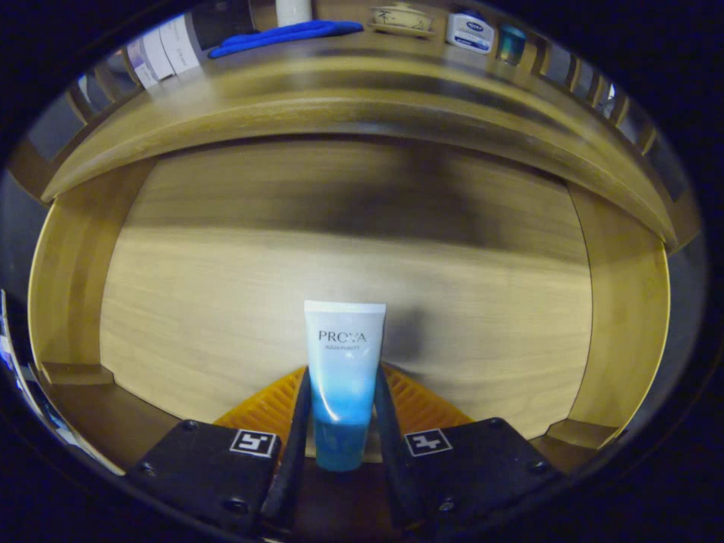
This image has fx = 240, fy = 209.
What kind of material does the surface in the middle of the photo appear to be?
Light-coloured wood

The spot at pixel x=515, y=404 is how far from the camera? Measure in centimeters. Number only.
13

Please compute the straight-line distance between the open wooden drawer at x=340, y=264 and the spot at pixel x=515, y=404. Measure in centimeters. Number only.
19

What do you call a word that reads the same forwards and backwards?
A palindrome

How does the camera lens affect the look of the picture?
Strong fisheye distortion with dark corners

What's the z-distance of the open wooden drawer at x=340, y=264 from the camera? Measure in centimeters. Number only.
16

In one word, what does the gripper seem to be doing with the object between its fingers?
Grasping

